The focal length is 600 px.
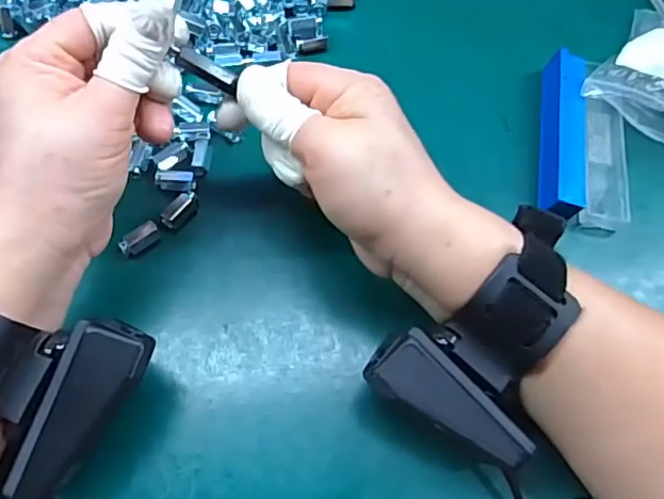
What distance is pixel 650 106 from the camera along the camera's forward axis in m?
0.342

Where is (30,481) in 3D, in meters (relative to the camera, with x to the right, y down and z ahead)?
(-0.115, 0.086, 0.239)

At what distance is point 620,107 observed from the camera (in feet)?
1.168

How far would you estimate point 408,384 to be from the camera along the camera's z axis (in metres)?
0.261

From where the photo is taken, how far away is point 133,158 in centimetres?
33.2

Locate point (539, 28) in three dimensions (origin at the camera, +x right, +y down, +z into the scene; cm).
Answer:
(14.3, -15.3, 40.3)

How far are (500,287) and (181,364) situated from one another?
15.4 centimetres

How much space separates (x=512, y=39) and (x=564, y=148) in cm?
10.2

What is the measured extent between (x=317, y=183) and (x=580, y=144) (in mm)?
176

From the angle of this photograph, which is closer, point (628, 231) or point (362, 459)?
point (362, 459)

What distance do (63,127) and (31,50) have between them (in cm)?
3.9

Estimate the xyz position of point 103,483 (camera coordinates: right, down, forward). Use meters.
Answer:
(-0.101, 0.101, 0.279)

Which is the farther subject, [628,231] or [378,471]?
[628,231]

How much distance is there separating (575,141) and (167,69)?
230 mm

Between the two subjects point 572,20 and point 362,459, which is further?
point 572,20

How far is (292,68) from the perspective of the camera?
0.269 meters

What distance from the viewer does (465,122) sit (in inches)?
14.71

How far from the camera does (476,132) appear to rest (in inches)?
14.57

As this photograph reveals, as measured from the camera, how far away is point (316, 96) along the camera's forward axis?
26.4 cm

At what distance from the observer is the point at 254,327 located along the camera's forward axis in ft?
1.015

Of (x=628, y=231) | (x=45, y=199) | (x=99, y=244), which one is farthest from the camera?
(x=628, y=231)

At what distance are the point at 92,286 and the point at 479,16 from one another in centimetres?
30.2

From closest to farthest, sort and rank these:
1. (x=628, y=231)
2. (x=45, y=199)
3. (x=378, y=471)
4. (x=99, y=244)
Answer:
(x=45, y=199), (x=99, y=244), (x=378, y=471), (x=628, y=231)
